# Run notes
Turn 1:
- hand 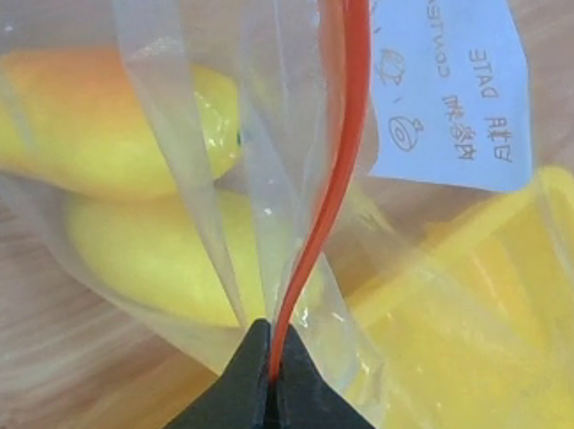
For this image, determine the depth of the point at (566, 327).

The point at (566, 327) lies at roughly 41.0 centimetres from the camera.

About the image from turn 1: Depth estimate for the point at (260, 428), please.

The depth at the point at (260, 428) is 9.0 centimetres.

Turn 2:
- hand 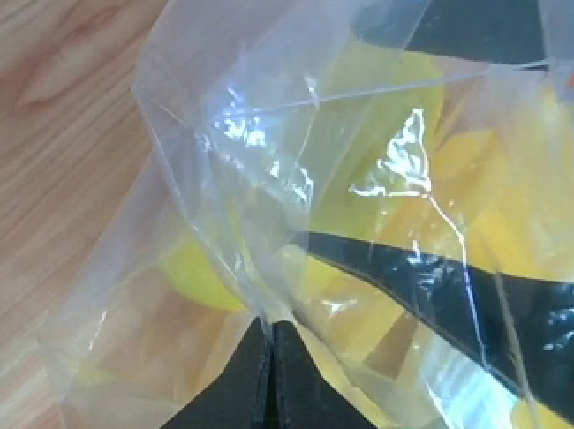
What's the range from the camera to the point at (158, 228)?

The camera's distance to the point at (158, 228) comes out to 24.5 centimetres.

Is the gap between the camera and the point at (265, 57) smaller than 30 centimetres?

Yep

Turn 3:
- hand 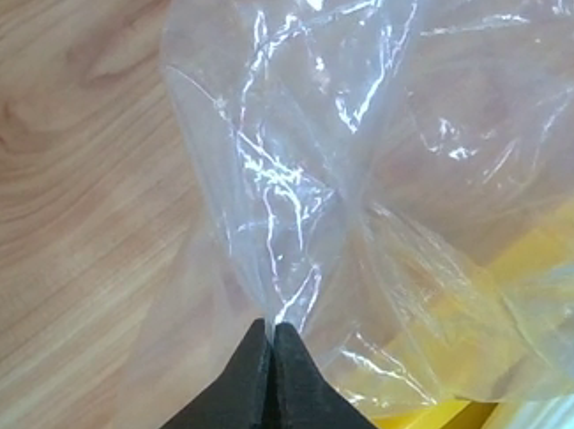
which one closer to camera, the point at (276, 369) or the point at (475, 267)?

For the point at (276, 369) versus the point at (475, 267), closer to the camera is the point at (276, 369).

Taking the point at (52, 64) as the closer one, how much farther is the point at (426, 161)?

The front-to-back separation from the point at (52, 64) back to the point at (426, 161) is 6.5 centimetres.

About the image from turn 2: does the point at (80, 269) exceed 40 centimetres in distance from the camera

Nope

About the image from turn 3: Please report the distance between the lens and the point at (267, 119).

Seen from the camera, the point at (267, 119) lies at a depth of 24.1 centimetres.

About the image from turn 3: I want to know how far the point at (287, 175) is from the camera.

The z-distance from the camera to the point at (287, 175) is 24.8 centimetres.

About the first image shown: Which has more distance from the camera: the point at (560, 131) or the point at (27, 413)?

Out of the point at (27, 413) and the point at (560, 131), the one further from the camera is the point at (560, 131).

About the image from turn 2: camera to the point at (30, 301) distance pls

The depth at the point at (30, 301) is 22.6 centimetres.

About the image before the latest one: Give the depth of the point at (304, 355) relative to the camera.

The depth at the point at (304, 355) is 12.1 centimetres.

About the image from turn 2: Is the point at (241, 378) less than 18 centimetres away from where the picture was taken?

Yep

